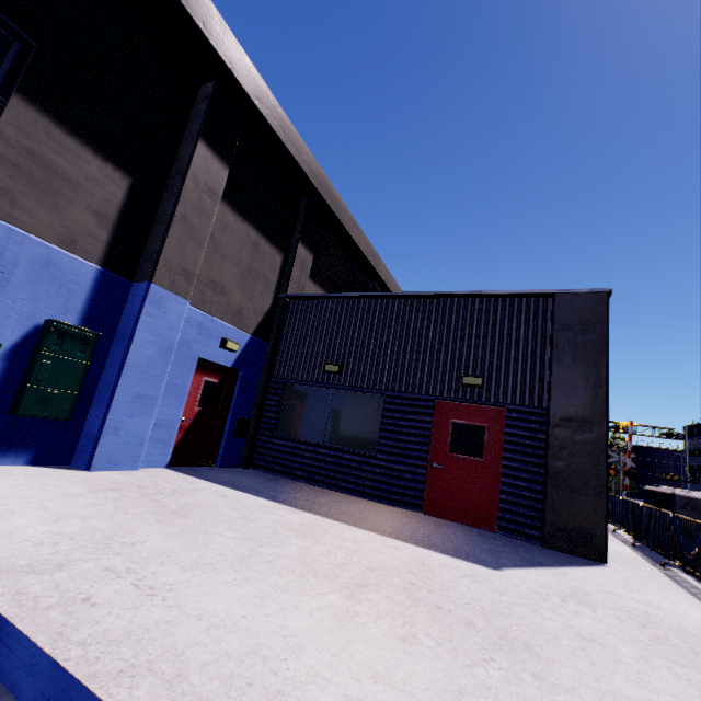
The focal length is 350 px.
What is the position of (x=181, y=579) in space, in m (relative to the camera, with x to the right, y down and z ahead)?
(-1.39, 1.88, 2.88)

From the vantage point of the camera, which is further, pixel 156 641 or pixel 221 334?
pixel 221 334

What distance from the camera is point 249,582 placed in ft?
10.0

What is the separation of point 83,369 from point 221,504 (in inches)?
134

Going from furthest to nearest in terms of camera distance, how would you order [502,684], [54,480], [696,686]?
[54,480] > [696,686] > [502,684]

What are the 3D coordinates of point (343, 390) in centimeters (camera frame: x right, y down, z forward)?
(-19, 105, 921)

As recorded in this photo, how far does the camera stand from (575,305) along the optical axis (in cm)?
722

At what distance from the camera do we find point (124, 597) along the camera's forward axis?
249 cm

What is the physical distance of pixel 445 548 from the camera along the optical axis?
206 inches

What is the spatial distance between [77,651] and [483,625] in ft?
9.71

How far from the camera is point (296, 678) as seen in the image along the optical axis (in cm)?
200

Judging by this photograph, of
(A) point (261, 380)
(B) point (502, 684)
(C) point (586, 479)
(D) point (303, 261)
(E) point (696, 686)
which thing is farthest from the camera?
(D) point (303, 261)

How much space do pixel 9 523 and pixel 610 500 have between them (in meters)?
14.5

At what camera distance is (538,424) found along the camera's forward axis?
23.2 ft

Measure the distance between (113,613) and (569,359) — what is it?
770 cm

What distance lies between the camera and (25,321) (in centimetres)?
551

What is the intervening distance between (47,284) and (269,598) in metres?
6.04

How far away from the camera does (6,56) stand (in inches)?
206

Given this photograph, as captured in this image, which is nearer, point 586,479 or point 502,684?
point 502,684

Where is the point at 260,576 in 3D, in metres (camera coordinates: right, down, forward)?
(-0.82, 2.06, 3.20)

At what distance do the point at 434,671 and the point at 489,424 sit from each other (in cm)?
582

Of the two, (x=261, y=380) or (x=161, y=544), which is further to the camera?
(x=261, y=380)

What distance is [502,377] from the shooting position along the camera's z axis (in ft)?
25.0
